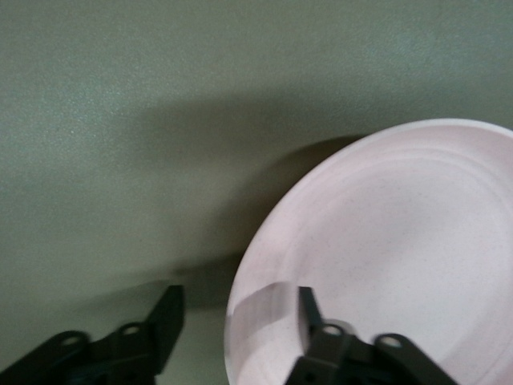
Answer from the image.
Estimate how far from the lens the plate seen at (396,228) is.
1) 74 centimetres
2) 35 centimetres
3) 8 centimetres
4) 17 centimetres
4) 17 centimetres
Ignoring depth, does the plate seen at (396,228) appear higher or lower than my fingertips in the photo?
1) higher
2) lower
1) higher
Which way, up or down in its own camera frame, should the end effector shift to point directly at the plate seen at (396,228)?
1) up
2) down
1) up
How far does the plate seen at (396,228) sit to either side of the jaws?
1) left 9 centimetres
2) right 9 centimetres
2) right 9 centimetres
